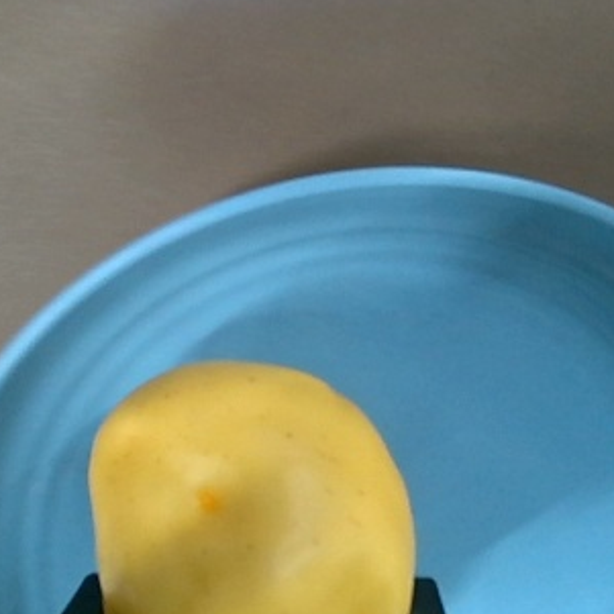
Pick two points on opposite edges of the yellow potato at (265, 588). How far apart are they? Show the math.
Real span ≈ 5.4 cm
Edge pixels: (105, 588), (411, 588)
Apparent span = 411 - 105 = 306 px
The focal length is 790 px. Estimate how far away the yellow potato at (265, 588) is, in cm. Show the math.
Distance from the camera = focal length * real span / apparent span = 790 * 5.4 / 306 = 13.9 cm
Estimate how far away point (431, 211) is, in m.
0.160
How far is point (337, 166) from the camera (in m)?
0.169
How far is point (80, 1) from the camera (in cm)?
15.6
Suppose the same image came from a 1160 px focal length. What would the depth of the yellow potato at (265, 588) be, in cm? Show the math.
Distance from the camera = focal length * real span / apparent span = 1160 * 5.4 / 306 = 20.5 cm
